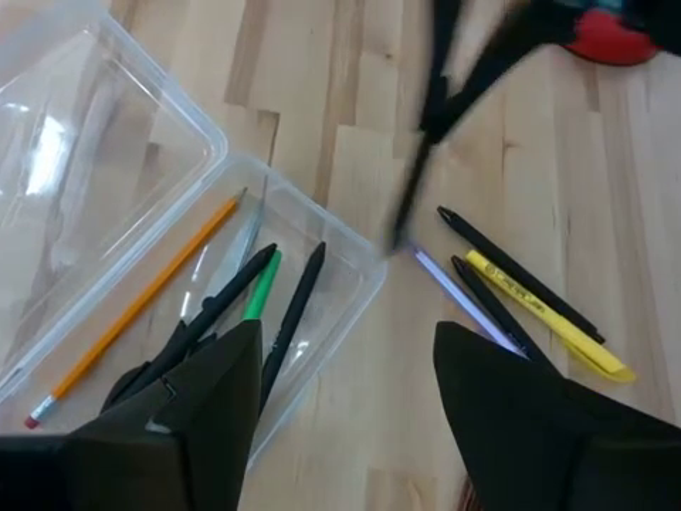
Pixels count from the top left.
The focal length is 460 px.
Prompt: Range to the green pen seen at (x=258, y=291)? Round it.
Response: roughly 0.30 meters

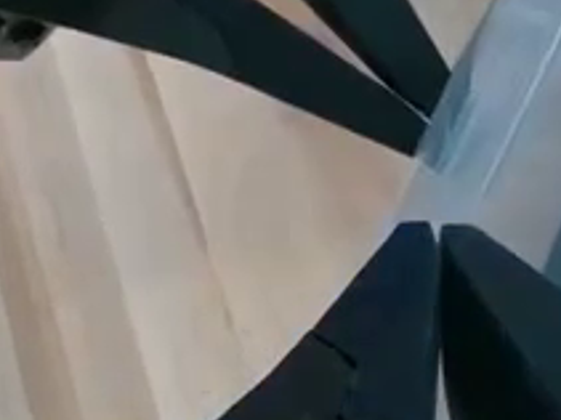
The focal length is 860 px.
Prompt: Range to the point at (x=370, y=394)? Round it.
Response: roughly 0.07 meters

